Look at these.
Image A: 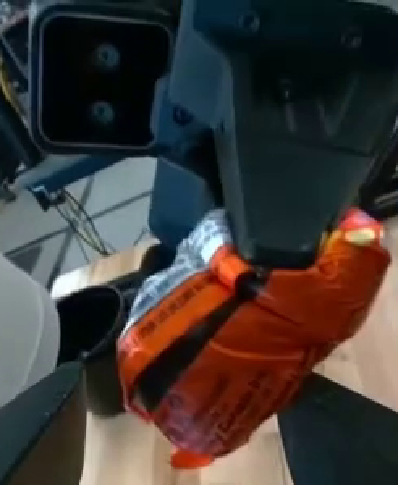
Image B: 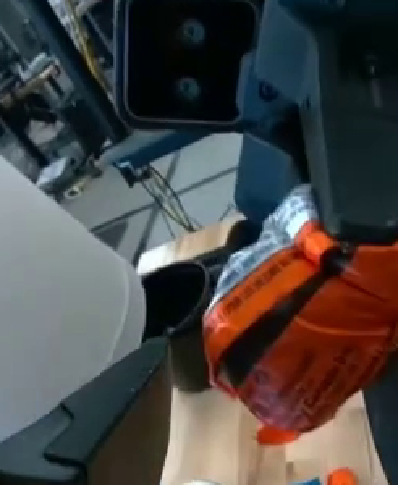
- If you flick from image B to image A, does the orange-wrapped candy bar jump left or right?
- Left
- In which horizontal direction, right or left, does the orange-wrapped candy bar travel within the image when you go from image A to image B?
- Right
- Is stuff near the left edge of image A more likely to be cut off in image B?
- No
